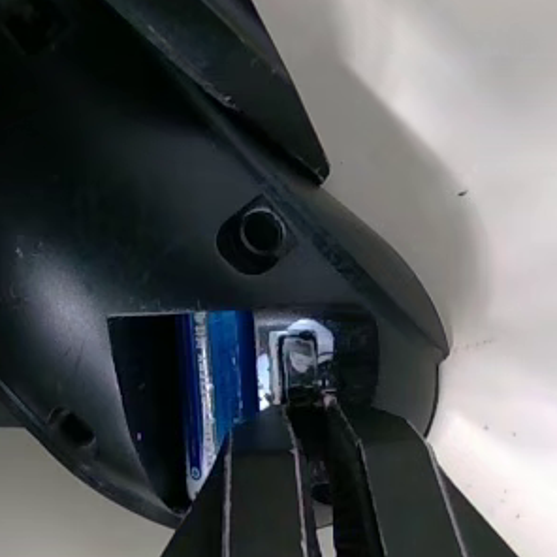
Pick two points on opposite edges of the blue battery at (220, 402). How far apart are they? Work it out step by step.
Actual size ≈ 1.1 cm
Edges: (184, 405), (255, 401)
Size in pixels = √((255 − 184)² + (405 − 401)²) = 71 px
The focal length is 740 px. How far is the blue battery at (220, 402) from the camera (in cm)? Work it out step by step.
Distance = focal length × actual size ÷ size in pixels = 740 × 1.1 ÷ 71 = 11.5 cm
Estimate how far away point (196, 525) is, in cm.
7.5
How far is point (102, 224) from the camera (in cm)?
9.8
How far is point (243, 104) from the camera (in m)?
0.097
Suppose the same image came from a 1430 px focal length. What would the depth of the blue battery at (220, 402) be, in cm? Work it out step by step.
Distance = focal length × actual size ÷ size in pixels = 1430 × 1.1 ÷ 71 = 22.2 cm
